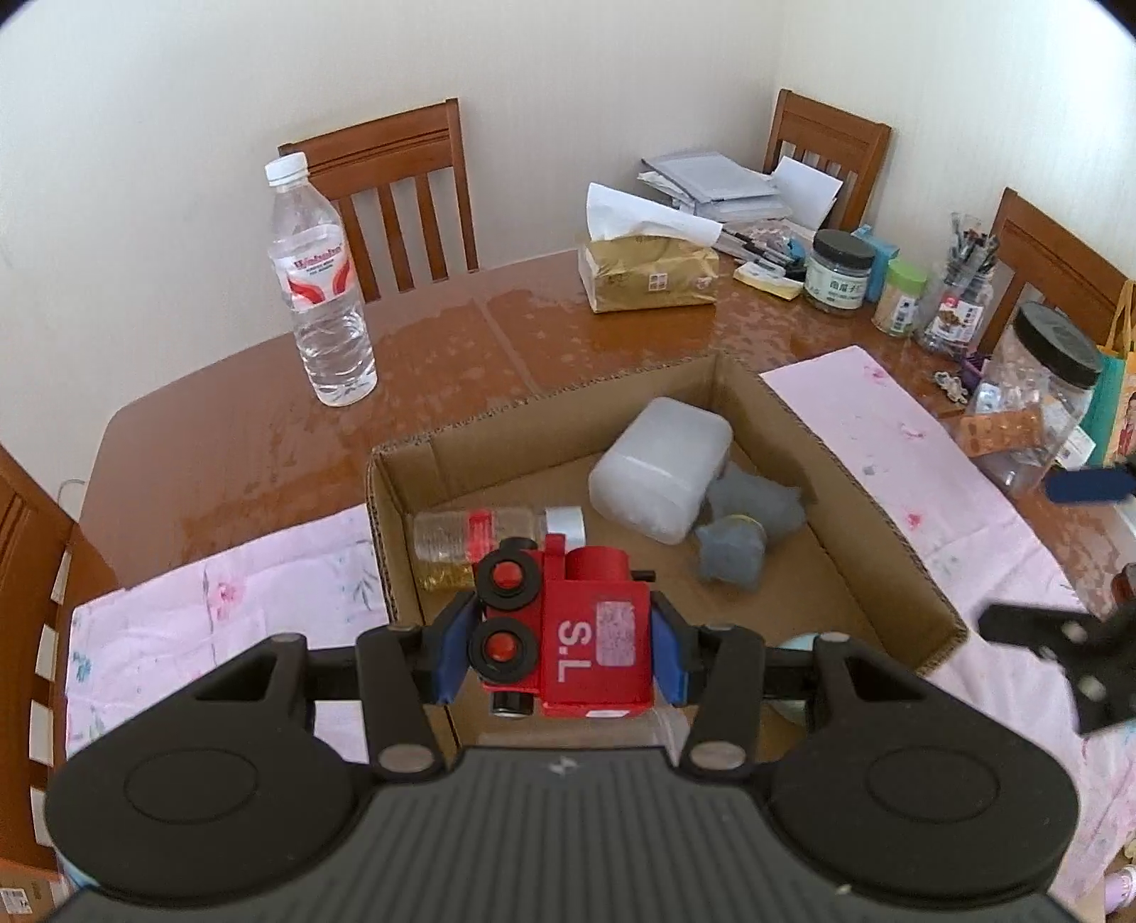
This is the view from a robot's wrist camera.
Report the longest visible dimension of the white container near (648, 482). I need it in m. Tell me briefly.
close to 0.09 m
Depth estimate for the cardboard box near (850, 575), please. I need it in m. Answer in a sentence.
The cardboard box near (850, 575) sits about 0.28 m away.
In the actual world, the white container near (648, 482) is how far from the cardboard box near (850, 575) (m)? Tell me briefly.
Approximately 0.14 m.
